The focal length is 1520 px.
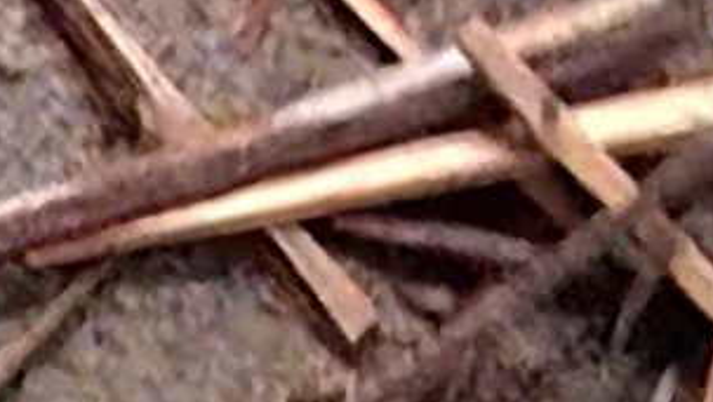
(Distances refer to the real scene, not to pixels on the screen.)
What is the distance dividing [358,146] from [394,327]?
12.0 cm

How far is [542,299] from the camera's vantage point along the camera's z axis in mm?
979

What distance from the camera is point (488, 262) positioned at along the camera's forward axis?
38.63 inches

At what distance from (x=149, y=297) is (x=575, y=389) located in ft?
0.926

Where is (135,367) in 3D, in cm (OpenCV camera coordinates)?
(-14.2, 10.7, 98.3)

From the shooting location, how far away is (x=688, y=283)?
969 mm

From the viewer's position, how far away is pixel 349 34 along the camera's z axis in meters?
1.022

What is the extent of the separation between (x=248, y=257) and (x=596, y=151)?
0.770 feet

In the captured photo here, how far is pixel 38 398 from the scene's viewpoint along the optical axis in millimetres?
978

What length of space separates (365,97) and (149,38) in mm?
152

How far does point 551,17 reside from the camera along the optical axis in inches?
39.17

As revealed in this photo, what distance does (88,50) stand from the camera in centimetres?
101.6

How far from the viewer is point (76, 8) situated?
1020 mm

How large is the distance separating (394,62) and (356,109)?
48 millimetres

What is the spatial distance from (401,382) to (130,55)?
0.280 metres

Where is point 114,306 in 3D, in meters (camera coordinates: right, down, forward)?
(-0.156, 0.068, 0.987)

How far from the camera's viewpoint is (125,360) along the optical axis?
0.984 m

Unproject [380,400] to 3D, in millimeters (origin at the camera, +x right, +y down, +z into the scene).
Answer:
(15, 129, 980)
